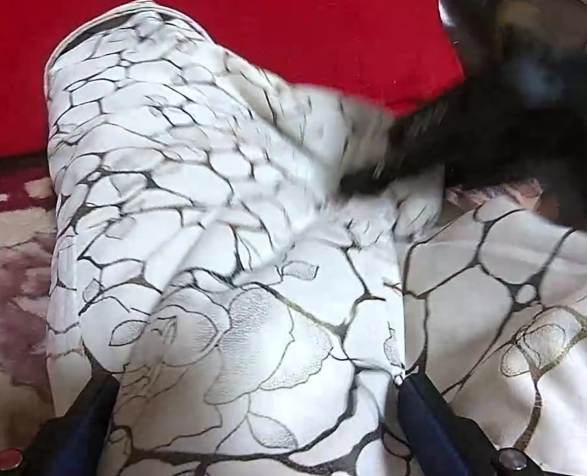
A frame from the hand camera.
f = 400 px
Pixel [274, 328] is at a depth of 10 cm.
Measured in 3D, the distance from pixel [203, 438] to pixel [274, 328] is 3 cm.
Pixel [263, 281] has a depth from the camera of 12 cm.
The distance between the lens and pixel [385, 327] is 12 cm.
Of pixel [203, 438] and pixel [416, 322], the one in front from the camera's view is pixel [203, 438].
